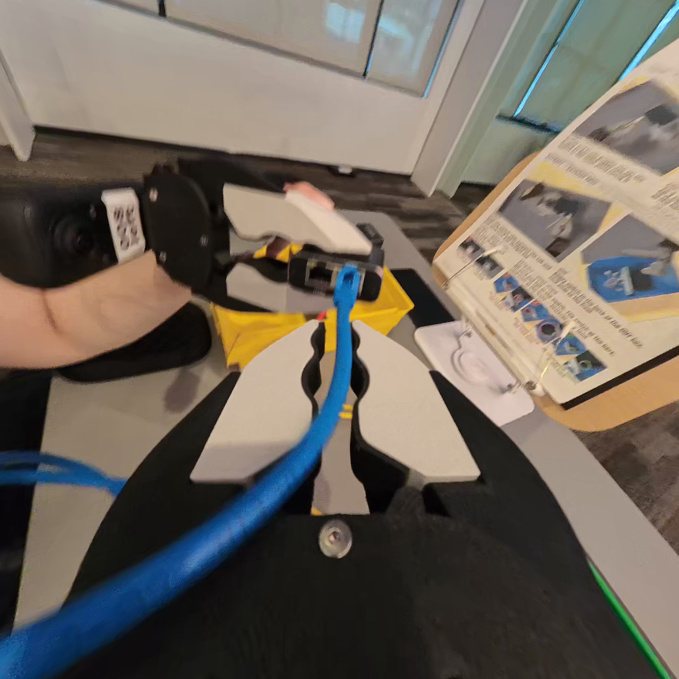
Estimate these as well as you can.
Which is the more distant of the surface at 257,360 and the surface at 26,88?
the surface at 26,88
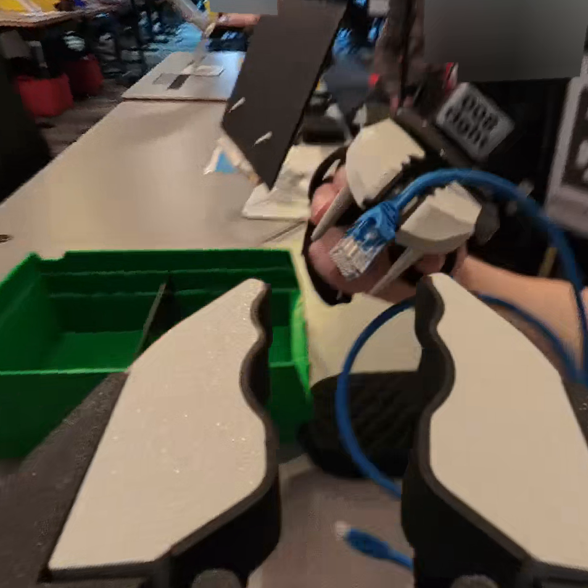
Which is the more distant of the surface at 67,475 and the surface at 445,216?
the surface at 445,216
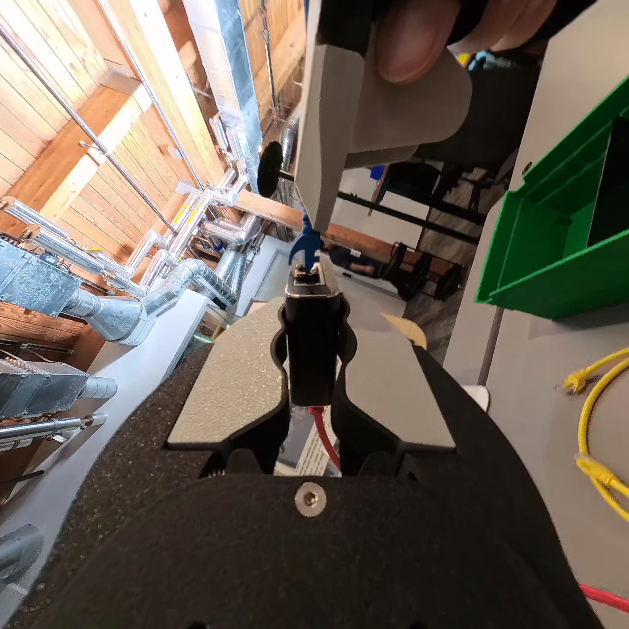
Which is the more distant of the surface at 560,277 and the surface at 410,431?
the surface at 560,277
